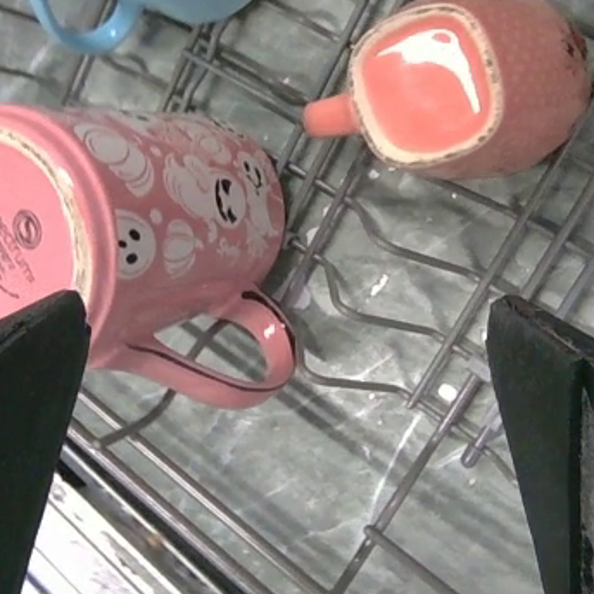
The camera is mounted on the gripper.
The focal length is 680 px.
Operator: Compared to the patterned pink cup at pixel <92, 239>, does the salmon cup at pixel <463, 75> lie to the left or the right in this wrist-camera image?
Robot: Right.
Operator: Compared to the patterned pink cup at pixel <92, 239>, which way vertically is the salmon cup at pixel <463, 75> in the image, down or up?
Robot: Up.
